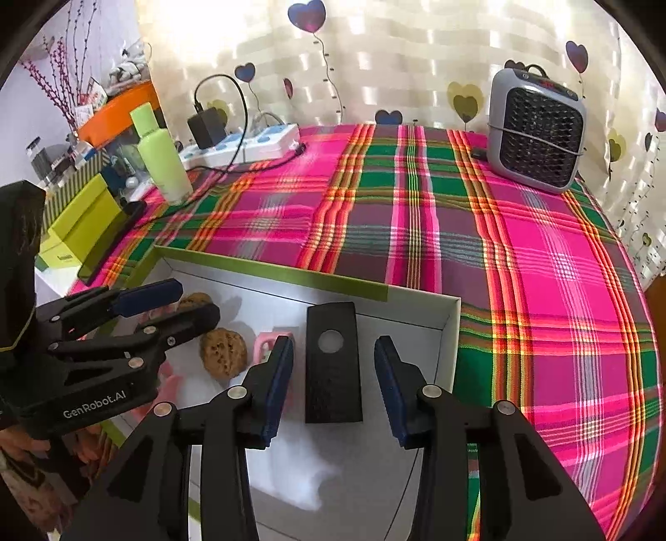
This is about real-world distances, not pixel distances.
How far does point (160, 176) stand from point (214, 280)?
0.203 metres

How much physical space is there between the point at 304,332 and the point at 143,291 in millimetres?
119

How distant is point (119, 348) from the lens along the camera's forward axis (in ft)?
0.277

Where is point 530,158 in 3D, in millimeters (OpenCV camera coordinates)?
(210, -128, 187)

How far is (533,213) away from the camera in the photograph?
0.191m

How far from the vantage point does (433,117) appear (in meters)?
0.352

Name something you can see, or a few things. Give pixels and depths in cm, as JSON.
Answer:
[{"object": "flat black block", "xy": [333, 366], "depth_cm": 11.8}]

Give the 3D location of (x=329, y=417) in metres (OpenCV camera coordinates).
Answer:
(-0.001, 0.062, 0.104)

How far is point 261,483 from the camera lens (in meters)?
0.103

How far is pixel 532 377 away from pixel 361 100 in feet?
1.436

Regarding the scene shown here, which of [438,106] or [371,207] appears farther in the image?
[438,106]

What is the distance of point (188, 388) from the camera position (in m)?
0.142

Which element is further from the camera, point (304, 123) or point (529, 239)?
point (304, 123)

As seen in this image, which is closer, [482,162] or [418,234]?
[418,234]

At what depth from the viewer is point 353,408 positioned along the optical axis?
0.343ft

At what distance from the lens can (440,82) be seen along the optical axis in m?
0.299

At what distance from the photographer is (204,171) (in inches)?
13.77

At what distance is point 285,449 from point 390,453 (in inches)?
2.17
